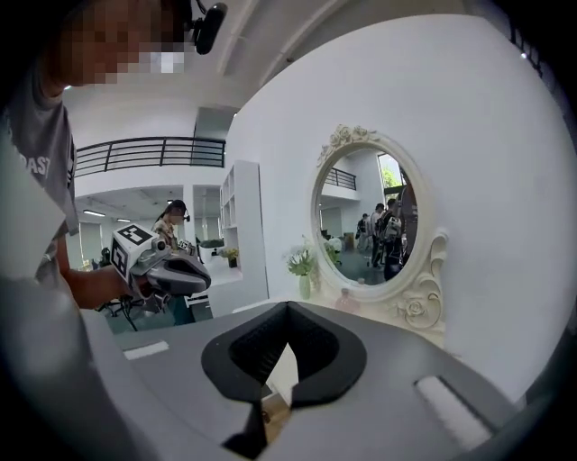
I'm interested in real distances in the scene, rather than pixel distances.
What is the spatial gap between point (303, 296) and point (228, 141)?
3549 mm

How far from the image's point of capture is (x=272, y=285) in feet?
4.190

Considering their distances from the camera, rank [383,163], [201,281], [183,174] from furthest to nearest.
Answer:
[183,174] > [383,163] > [201,281]

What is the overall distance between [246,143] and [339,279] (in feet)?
6.340

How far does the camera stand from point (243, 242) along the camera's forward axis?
4.094 ft

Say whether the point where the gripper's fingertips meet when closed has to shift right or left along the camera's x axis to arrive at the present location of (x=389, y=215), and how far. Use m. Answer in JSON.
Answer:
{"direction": "right", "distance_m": 0.357}

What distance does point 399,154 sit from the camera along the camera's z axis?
1.074ft

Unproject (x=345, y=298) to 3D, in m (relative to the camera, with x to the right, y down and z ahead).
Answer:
(0.229, 0.263, 0.503)

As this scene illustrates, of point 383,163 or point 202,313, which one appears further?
point 202,313

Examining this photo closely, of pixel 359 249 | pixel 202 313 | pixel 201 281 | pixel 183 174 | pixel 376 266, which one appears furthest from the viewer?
pixel 183 174

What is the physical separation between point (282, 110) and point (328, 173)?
792 millimetres

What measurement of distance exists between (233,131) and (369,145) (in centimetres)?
301.1

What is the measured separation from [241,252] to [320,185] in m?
0.944

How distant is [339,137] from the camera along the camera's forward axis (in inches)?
18.88

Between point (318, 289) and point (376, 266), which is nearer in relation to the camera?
point (376, 266)

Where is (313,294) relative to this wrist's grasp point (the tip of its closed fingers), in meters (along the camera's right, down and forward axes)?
(0.134, 0.273, 0.584)

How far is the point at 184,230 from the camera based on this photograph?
8.145ft

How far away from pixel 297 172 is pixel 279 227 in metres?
0.438

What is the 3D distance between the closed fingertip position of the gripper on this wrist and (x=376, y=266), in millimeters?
501

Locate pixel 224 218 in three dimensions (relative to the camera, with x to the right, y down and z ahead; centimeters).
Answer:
(-90.0, -21.9, 175.1)

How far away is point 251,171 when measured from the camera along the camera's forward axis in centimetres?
127.0

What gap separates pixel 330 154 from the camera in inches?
21.46

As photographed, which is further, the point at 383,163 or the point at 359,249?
the point at 359,249

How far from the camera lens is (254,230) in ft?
4.273

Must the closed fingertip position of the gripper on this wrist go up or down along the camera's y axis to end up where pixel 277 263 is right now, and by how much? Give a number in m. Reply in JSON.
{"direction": "down", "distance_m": 0.196}

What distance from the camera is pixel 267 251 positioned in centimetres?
130.0

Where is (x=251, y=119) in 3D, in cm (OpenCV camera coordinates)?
(-51.0, -152.3, 144.6)
